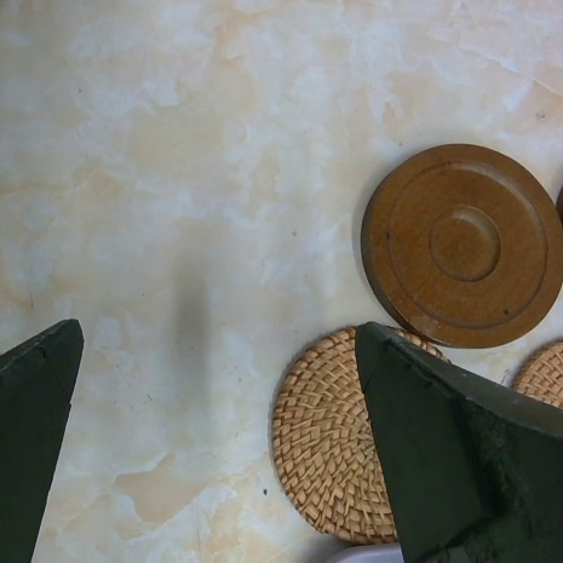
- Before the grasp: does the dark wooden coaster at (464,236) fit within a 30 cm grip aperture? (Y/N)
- Y
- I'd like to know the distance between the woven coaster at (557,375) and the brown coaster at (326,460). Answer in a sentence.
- The real-world distance between the woven coaster at (557,375) and the brown coaster at (326,460) is approximately 13.4 cm.
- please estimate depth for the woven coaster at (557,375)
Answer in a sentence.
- The image puts the woven coaster at (557,375) at a depth of 24.9 cm.
